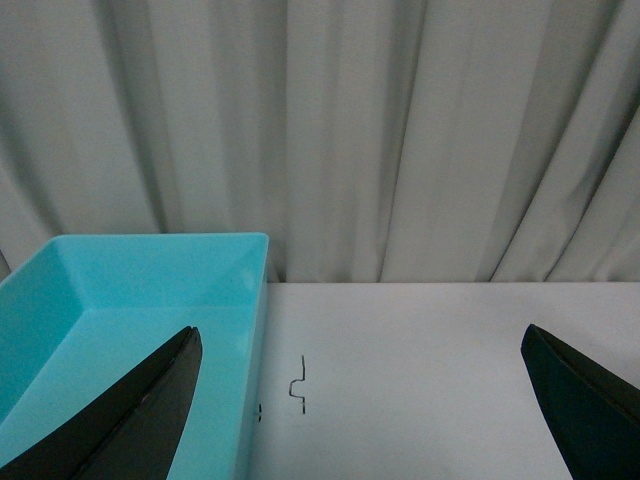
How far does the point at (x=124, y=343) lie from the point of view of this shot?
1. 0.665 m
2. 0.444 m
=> 2.
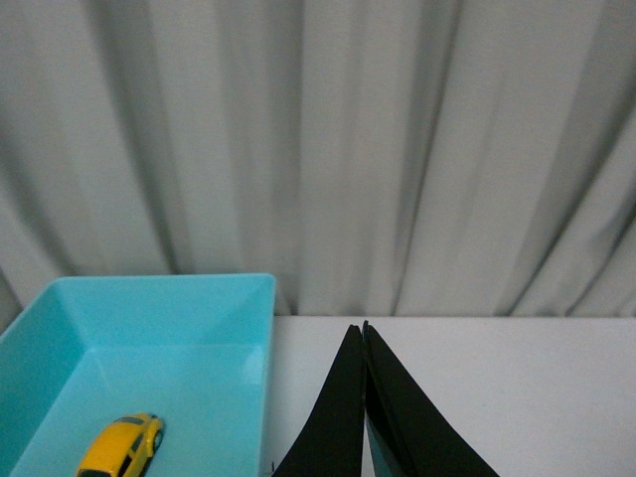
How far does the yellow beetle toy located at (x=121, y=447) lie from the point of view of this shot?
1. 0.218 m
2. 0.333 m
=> 2.
